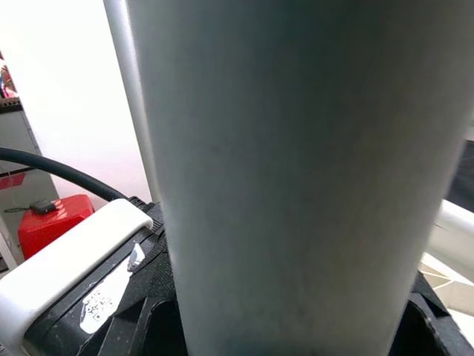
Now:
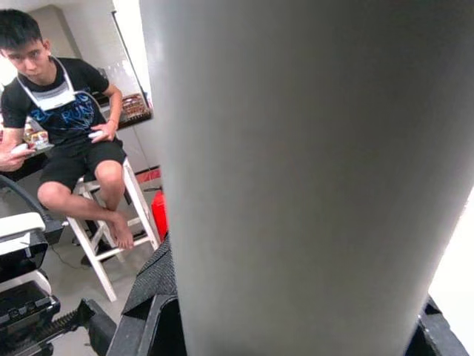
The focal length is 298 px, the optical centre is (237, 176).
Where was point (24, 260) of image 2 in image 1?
out of view
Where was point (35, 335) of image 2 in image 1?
out of view
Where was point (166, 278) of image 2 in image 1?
on the gripper
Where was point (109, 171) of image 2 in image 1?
out of view
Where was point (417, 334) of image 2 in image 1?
on the gripper
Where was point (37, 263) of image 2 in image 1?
out of view
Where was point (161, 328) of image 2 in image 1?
on the gripper
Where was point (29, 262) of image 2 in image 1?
out of view
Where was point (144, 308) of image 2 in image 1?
on the gripper
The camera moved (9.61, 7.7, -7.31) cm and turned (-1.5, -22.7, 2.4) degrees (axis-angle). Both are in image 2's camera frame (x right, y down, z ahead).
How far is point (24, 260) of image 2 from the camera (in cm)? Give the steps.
Same point in image 1: out of view, so can't triangulate
Depth by eye ≈ 18.7 cm
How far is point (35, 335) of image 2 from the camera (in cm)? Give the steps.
Same point in image 1: out of view, so can't triangulate
Depth by eye ≈ 20.4 cm
